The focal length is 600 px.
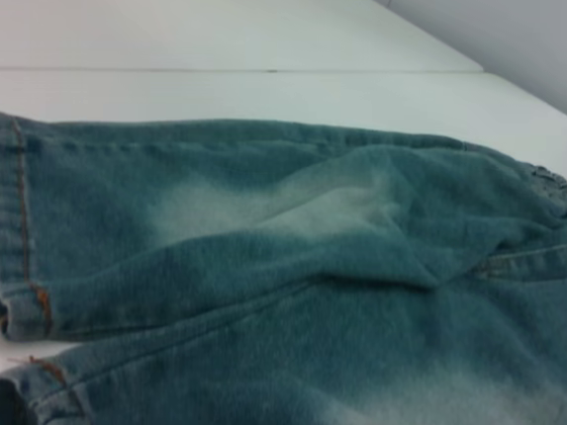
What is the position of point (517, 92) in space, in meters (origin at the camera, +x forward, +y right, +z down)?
(0.890, 0.338, -0.174)

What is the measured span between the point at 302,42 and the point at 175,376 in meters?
0.556

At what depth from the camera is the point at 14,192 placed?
317mm

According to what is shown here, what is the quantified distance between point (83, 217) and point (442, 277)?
0.219 m

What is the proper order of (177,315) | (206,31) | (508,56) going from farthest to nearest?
1. (508,56)
2. (206,31)
3. (177,315)

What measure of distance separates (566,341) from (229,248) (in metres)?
0.223

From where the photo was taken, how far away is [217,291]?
0.930 ft

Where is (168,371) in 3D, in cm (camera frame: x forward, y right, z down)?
(25.1, -4.8, 6.6)

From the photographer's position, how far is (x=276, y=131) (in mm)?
467

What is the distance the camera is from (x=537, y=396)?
12.99 inches

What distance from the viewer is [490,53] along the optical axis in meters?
0.980

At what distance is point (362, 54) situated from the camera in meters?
0.776

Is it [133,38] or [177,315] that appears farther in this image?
[133,38]

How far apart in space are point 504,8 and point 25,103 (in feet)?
2.600

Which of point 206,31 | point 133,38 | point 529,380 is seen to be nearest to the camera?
point 529,380

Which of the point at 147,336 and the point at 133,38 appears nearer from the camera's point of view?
the point at 147,336

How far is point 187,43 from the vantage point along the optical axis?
594mm

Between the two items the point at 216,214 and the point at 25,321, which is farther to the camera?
the point at 216,214

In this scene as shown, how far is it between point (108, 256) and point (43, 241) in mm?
32

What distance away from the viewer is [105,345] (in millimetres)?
239

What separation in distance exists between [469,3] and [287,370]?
872 mm

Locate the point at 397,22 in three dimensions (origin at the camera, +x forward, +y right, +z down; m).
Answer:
(1.003, 0.186, -0.313)

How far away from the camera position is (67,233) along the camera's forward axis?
0.307 m
